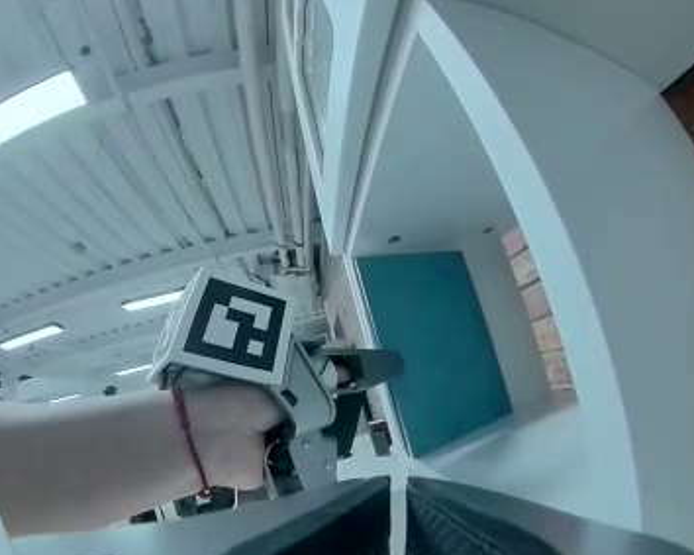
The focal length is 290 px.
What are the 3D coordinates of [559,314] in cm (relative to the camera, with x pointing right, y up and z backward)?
(6.0, -0.9, -7.0)

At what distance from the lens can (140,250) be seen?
282.9 cm

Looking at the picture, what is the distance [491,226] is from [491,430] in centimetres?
24.2

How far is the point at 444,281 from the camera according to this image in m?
0.336

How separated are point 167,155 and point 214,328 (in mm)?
2376

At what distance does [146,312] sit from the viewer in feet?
11.121

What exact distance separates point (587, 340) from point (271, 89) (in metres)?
1.849

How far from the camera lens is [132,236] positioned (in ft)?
8.603

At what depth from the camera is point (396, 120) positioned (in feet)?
0.575

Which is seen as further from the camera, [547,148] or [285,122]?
[285,122]

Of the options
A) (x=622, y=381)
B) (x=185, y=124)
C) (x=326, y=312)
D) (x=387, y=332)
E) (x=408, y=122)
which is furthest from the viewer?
(x=326, y=312)

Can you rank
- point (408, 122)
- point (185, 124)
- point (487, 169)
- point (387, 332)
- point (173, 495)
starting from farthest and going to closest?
point (185, 124), point (387, 332), point (487, 169), point (408, 122), point (173, 495)

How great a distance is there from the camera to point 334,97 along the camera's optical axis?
21.2cm

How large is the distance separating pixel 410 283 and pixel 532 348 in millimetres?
186

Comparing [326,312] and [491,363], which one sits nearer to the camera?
[491,363]

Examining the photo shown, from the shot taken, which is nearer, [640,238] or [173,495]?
[640,238]

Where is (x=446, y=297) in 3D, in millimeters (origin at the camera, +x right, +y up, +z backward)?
(113, -21, -328)

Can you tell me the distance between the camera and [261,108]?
1.511m

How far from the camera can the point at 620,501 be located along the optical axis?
4.5cm

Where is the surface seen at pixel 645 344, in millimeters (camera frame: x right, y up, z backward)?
(84, -15, -58)

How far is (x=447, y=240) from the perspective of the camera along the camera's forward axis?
13.97 inches

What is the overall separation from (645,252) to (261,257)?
3487 mm

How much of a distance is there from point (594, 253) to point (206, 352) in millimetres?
176
